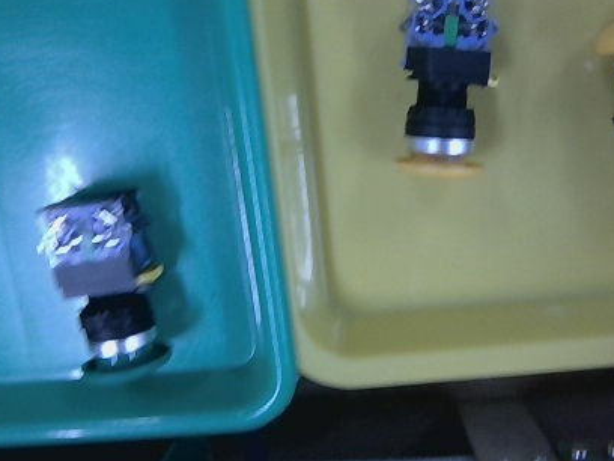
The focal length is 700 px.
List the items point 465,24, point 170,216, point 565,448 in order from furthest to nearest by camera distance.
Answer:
1. point 170,216
2. point 565,448
3. point 465,24

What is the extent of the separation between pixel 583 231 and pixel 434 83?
10.7cm

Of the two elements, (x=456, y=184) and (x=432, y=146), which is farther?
(x=456, y=184)

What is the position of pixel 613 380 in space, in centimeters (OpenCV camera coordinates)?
(15.0, 7.4, 33.3)

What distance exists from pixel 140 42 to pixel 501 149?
162 millimetres

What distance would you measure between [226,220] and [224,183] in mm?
17

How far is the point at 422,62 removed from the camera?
26.3cm

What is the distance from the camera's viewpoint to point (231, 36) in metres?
0.271

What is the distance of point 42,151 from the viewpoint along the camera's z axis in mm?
313

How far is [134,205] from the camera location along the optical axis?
299mm

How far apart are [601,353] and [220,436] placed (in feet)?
0.589

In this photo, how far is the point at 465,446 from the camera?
312 millimetres

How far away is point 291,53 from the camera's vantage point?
0.944ft

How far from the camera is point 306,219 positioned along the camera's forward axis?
306 millimetres

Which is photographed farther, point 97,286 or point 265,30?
point 97,286

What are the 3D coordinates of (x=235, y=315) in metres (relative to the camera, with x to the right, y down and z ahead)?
(-0.032, 0.039, 0.327)

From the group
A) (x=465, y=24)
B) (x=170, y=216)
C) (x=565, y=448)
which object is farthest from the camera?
(x=170, y=216)

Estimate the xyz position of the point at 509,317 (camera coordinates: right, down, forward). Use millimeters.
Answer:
(93, 40, 316)

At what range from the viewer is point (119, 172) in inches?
12.31

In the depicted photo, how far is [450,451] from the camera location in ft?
1.034

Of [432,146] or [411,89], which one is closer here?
[432,146]

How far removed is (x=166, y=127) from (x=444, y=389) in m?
0.180

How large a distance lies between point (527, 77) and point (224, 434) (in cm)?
21.7
